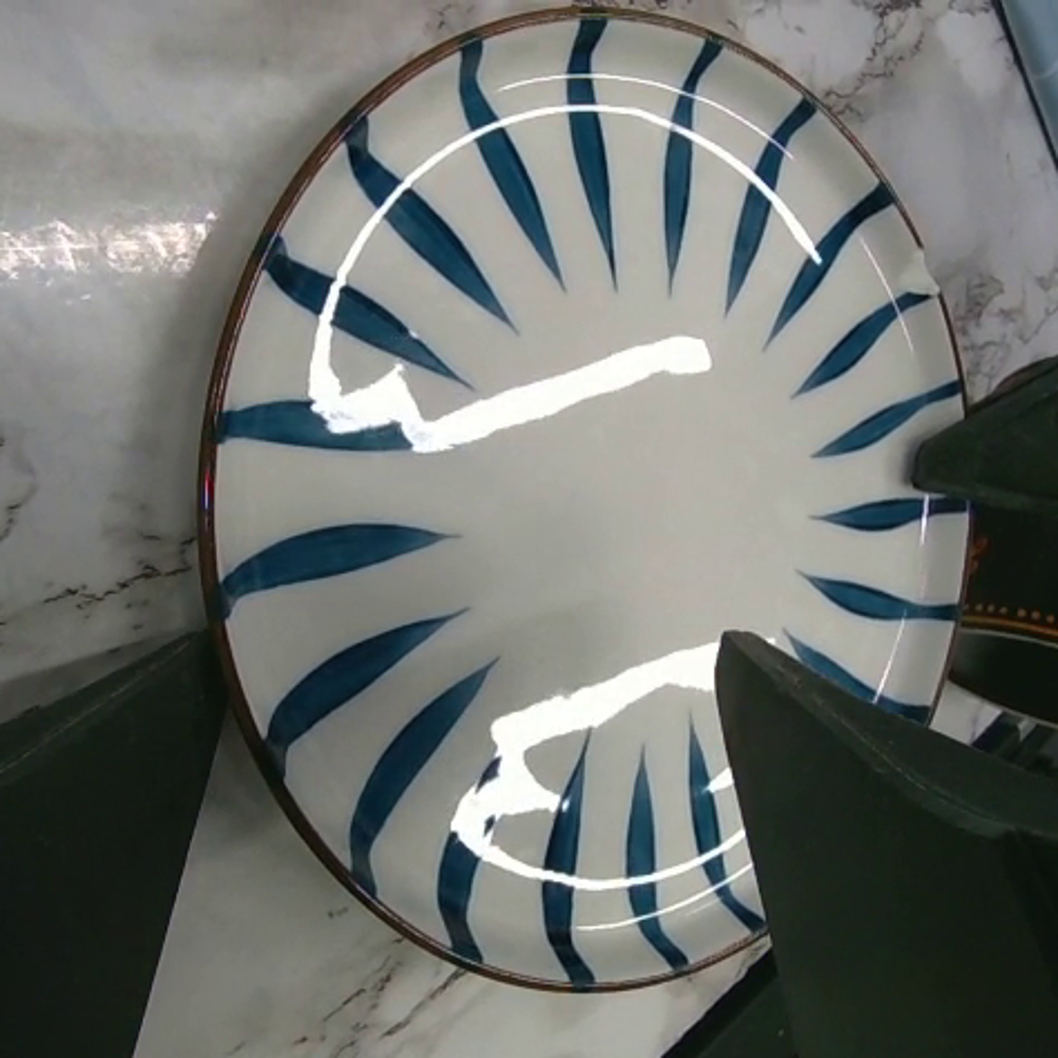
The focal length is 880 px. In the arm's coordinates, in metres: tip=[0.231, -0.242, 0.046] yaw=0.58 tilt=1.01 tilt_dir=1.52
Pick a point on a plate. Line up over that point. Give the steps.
Plate: at (585, 367)
Spot straight below the gripper: (391, 635)
Offset right in the picture: about 0.048 m
Offset up in the picture: about 0.051 m
Picture right, in the arm's axes = (cos(yaw), sin(yaw)) = (cos(0.58), sin(0.58)) = (0.836, 0.548)
Picture up, in the arm's axes = (-sin(yaw), cos(yaw)) = (-0.548, 0.836)
Move = offset right * picture right + offset up * picture up = 0.048 * (0.836, 0.548) + 0.051 * (-0.548, 0.836) = (0.012, 0.069) m
New position = tip + move = (0.231, -0.242) + (0.012, 0.069) = (0.243, -0.173) m
Distance to move = sqrt(0.012^2 + 0.069^2) = 0.070 m
Lined up to begin with (within 0.02 m)? 0.070 >= 0.02, so no
